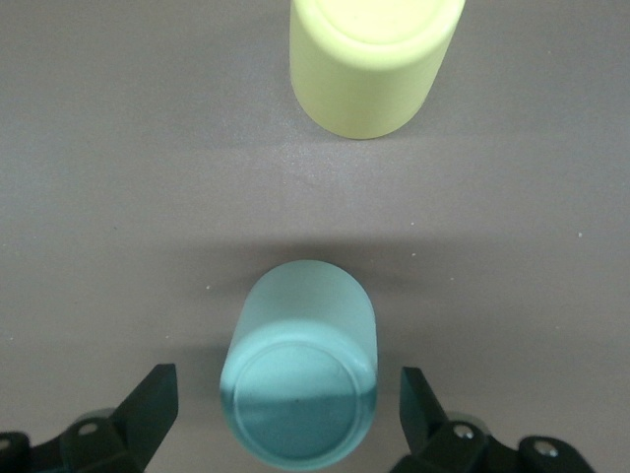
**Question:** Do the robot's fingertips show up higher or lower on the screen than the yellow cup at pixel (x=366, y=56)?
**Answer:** Lower

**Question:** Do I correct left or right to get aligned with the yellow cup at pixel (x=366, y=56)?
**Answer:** Right

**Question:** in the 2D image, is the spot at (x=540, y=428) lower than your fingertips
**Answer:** Yes

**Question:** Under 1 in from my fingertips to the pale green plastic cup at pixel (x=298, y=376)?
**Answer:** No

